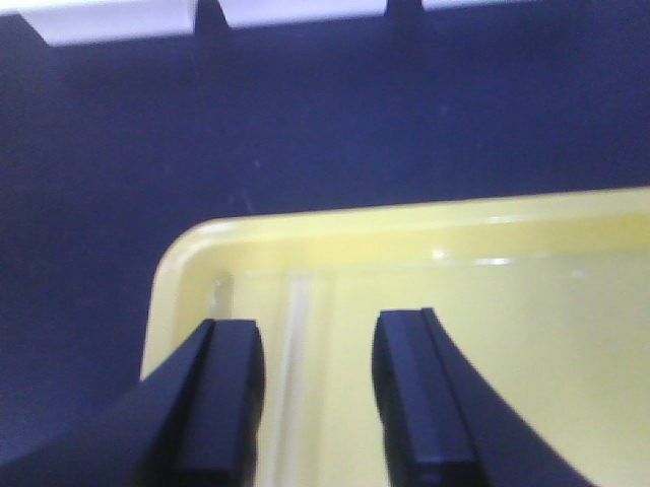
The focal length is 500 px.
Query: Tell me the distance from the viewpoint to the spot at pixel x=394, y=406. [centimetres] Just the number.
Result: 8.4
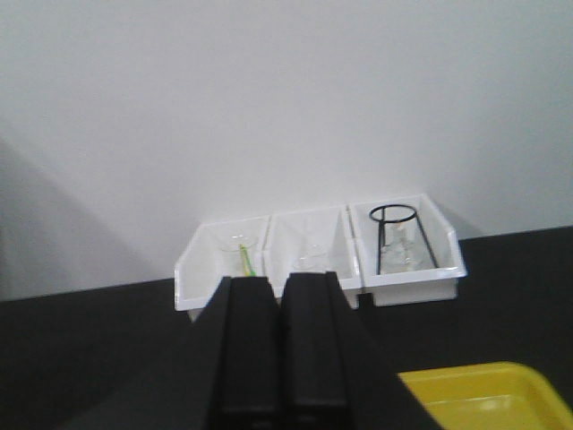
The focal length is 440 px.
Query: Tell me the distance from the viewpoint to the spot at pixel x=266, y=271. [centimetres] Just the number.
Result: 73.2
